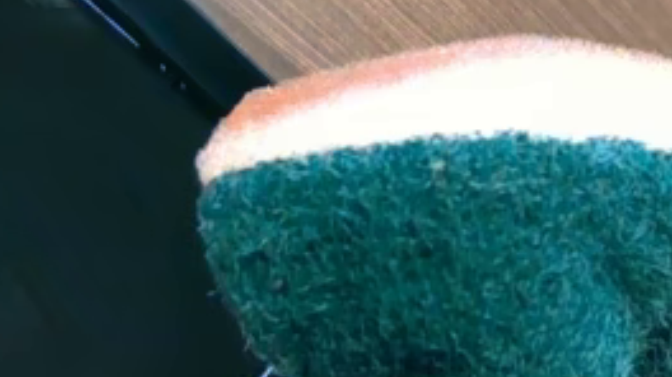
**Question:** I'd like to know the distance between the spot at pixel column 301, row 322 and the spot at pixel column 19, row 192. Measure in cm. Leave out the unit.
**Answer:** 23.6

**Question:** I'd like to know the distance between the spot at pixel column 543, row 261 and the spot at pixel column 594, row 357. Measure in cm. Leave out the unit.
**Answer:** 1.0

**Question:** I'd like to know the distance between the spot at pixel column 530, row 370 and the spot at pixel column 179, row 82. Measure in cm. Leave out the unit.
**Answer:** 26.1

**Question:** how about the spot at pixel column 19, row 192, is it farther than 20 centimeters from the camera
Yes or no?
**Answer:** Yes.

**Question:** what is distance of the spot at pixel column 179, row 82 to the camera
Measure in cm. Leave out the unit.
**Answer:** 31.3

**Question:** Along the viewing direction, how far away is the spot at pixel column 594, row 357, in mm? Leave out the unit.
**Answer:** 68

